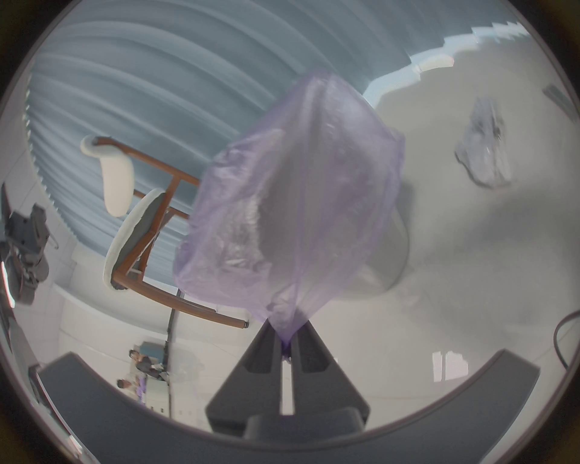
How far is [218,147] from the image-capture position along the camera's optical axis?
0.606 meters

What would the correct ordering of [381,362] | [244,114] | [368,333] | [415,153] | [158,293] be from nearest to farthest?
[381,362] < [368,333] < [415,153] < [158,293] < [244,114]

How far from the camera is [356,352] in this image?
0.184 m

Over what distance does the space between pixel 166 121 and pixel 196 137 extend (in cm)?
16.5

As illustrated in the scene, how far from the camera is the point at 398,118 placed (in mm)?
274

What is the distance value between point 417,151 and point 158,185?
1.127 metres

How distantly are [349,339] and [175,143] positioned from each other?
0.910 m

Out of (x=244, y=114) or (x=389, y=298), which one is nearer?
(x=389, y=298)

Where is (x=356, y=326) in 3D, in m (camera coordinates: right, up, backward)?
(0.103, -0.145, -0.205)

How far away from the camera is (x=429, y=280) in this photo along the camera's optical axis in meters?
0.154

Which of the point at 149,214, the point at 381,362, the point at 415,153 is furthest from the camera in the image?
the point at 149,214

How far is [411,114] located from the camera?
9.67 inches

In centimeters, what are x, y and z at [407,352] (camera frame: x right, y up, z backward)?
(14.8, -15.0, -13.4)

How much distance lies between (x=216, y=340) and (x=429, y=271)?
0.778 meters

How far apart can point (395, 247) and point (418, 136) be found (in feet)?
0.820

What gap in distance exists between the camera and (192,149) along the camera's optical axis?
0.565 meters

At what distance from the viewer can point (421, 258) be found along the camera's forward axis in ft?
0.570

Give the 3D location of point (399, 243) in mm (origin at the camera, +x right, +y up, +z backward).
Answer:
(144, -15, -178)

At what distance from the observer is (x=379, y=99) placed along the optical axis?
348 mm

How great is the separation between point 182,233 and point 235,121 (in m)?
1.000

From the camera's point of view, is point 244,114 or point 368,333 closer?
point 368,333

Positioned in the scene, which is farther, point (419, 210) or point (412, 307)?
point (419, 210)

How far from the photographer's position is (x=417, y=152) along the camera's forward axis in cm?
22.2
